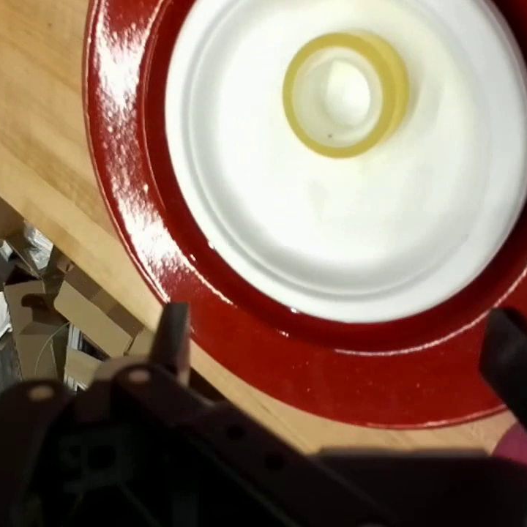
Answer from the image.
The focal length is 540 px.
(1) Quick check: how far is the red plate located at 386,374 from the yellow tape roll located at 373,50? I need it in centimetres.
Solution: 14.6 cm
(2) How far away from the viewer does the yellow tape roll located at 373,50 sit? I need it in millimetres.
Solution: 207 mm
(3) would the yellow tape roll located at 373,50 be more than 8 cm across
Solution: No
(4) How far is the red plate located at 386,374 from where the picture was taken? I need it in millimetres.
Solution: 257 mm
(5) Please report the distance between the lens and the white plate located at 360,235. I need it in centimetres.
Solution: 24.5 cm
